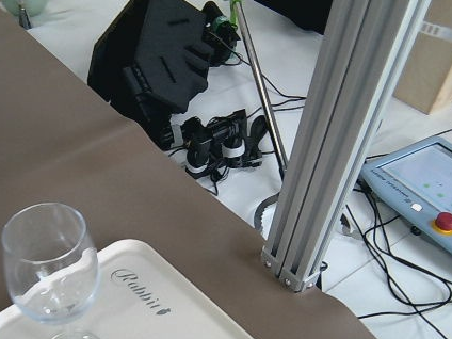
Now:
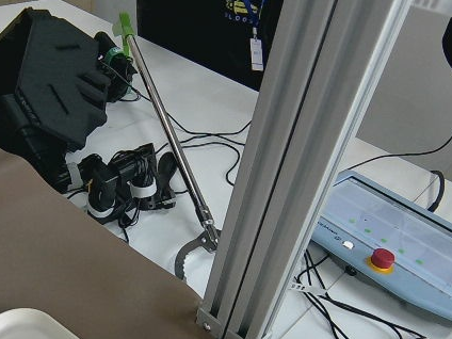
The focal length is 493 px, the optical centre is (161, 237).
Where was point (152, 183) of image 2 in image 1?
[241, 145]
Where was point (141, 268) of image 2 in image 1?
[222, 216]
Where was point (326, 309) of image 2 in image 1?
[385, 263]
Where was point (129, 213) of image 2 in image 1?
[220, 170]
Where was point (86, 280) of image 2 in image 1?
[179, 223]
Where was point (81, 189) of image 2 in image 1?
[182, 147]
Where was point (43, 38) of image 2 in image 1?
[157, 15]
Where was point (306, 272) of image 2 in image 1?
[373, 229]
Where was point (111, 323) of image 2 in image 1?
[194, 255]
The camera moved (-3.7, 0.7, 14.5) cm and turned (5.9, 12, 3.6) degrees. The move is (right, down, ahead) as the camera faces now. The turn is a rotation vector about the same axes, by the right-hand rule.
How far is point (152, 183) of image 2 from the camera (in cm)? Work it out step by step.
Same point in image 1: (241, 145)
Lens distortion: small
With the camera's turn undone = (241, 145) rotated by (-5.9, -12, -3.6) degrees = (132, 196)
Disparity in x = 132 - 152 = -20 px
Pixels from centre = 132 - 161 = -29 px
Depth = (focal length * move right - pixels from centre * move ahead) / disparity = (493 * (-3.7) - (-29) * 14.5) / (-20) = (-1824.1 - (-420.5)) / (-20) = -1403.6 / (-20) = 70.2 cm
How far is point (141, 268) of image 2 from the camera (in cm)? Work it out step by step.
Same point in image 1: (222, 216)
Lens distortion: small
With the camera's turn undone = (222, 216) rotated by (-5.9, -12, -3.6) degrees = (118, 266)
Disparity in x = 118 - 141 = -23 px
Pixels from centre = 118 - 161 = -43 px
Depth = (focal length * move right - pixels from centre * move ahead) / disparity = (493 * (-3.7) - (-43) * 14.5) / (-23) = (-1824.1 - (-623.5)) / (-23) = -1200.6 / (-23) = 52.2 cm
